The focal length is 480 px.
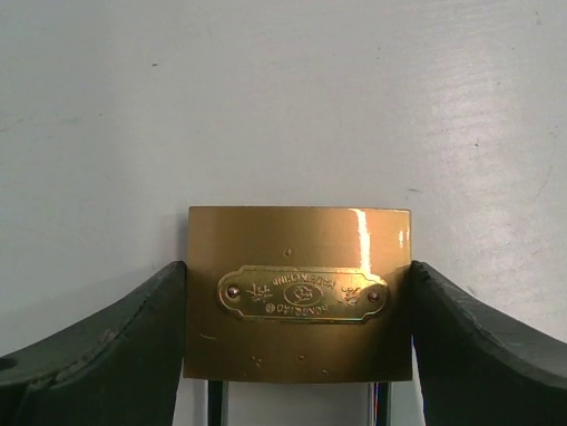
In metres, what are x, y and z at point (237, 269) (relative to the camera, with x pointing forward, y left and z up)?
(0.138, 0.013, -0.016)

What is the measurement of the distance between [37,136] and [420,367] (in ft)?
0.464

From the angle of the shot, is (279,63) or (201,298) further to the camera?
(279,63)

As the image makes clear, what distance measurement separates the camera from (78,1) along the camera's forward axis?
0.168m

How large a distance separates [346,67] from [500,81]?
0.052 m

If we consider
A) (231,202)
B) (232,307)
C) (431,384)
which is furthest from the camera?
(231,202)

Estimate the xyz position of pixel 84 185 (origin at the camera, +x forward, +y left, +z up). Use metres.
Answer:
(0.160, 0.065, 0.009)

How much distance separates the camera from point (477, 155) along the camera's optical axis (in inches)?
6.13

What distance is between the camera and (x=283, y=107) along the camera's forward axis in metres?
0.161

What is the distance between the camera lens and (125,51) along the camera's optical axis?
165 millimetres

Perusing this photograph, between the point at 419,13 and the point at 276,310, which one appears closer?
the point at 276,310

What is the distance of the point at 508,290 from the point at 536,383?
95 mm

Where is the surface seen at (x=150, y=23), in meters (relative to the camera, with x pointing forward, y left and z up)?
(0.166, 0.045, 0.065)

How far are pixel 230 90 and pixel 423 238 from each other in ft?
0.265

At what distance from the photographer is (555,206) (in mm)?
152

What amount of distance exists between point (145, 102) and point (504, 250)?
0.420 feet

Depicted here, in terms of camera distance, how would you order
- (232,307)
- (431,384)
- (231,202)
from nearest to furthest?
(431,384)
(232,307)
(231,202)

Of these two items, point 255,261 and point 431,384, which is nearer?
point 431,384

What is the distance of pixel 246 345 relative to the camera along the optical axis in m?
0.134

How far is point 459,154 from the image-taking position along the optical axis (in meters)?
0.156

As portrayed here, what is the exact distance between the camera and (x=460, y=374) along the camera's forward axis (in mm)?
94

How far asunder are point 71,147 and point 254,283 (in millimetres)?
79

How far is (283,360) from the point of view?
13.3 cm
